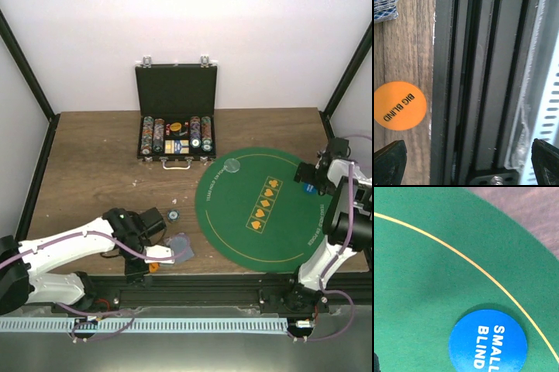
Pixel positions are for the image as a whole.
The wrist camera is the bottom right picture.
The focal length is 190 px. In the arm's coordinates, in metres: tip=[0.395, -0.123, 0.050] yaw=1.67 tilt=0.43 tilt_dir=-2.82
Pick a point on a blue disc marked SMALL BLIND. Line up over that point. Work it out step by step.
Blue disc marked SMALL BLIND: pixel (488, 345)
Going straight down, the gripper lands at: (473, 346)
Error right in the picture ≈ 0.009 m
Error up in the picture ≈ 0.001 m
Picture right, in the arm's axes = (cos(yaw), sin(yaw)) = (cos(1.67), sin(1.67)) = (-0.099, 0.995)
Picture up, in the arm's axes = (-sin(yaw), cos(yaw)) = (-0.995, -0.099)
Move = error right × picture right + error up × picture up = 0.009 × (-0.099, 0.995) + 0.001 × (-0.995, -0.099) = (-0.002, 0.009) m
New position = tip + move = (0.395, -0.123) + (-0.002, 0.009) = (0.393, -0.114) m
Length of the move = √((-0.002)² + 0.009²) = 0.009 m
Lined up before moving (within 0.02 m)? 0.009 < 0.02, so yes
